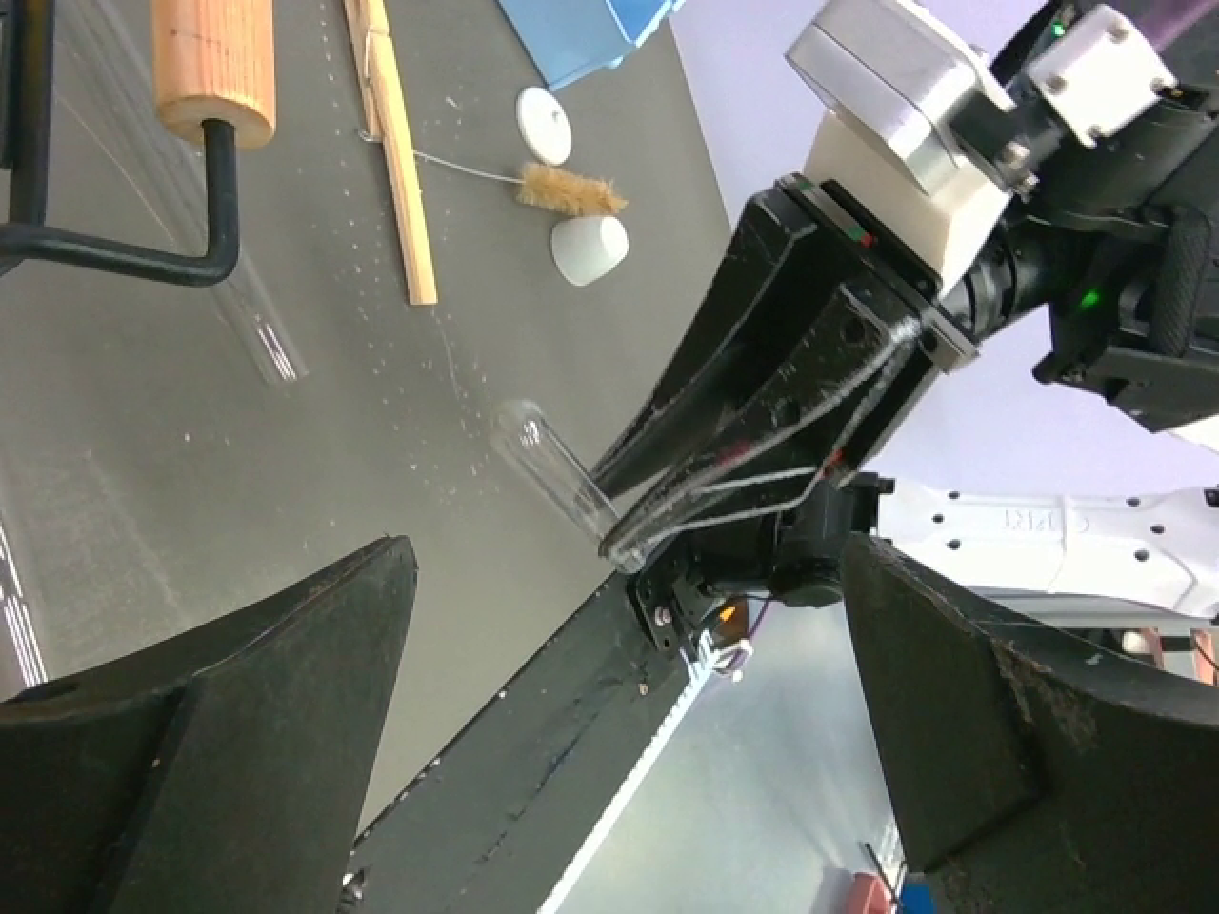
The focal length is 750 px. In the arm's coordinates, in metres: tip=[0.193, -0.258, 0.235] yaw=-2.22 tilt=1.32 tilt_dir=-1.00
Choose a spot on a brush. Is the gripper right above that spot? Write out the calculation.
Brush: at (547, 189)
Where the gripper would land: (156, 605)
Error right in the image ≈ 0.179 m
Error up in the image ≈ 0.273 m
Image right, in the arm's axes = (cos(yaw), sin(yaw)) = (cos(-2.22), sin(-2.22)) = (-0.605, -0.797)
Image up, in the arm's axes = (-sin(yaw), cos(yaw)) = (0.797, -0.605)
Move = error right × image right + error up × image up = 0.179 × (-0.605, -0.797) + 0.273 × (0.797, -0.605) = (0.109, -0.308) m
New position = tip + move = (0.193, -0.258) + (0.109, -0.308) = (0.302, -0.566) m
Distance to move = √(0.109² + (-0.308)²) = 0.327 m
Lined up (within 0.02 m)? 0.327 ≥ 0.02, so no
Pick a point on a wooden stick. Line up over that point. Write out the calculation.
Wooden stick: at (383, 61)
Where the gripper would land: (156, 605)
Error right in the image ≈ 0.052 m
Error up in the image ≈ 0.274 m
Image right, in the arm's axes = (cos(yaw), sin(yaw)) = (cos(-2.22), sin(-2.22)) = (-0.605, -0.797)
Image up, in the arm's axes = (-sin(yaw), cos(yaw)) = (0.797, -0.605)
Move = error right × image right + error up × image up = 0.052 × (-0.605, -0.797) + 0.274 × (0.797, -0.605) = (0.187, -0.207) m
New position = tip + move = (0.193, -0.258) + (0.187, -0.207) = (0.380, -0.465) m
Distance to move = √(0.187² + (-0.207)²) = 0.279 m
Lined up to begin with (within 0.02 m)? 0.279 ≥ 0.02, so no
